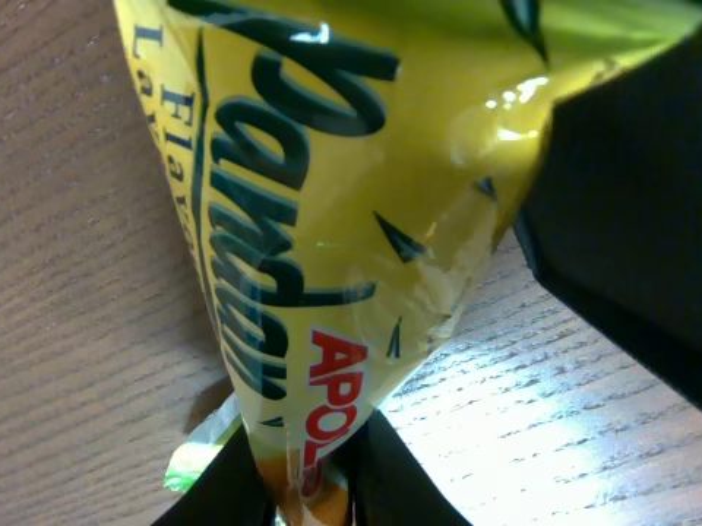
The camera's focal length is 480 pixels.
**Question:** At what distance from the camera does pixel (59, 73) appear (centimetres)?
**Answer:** 9.8

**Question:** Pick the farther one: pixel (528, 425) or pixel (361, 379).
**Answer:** pixel (528, 425)

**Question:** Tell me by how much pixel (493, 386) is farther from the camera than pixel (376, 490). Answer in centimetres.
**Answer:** 4.4

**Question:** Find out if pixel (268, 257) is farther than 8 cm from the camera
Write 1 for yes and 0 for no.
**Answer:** 0

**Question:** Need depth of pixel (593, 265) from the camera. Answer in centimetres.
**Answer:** 7.6

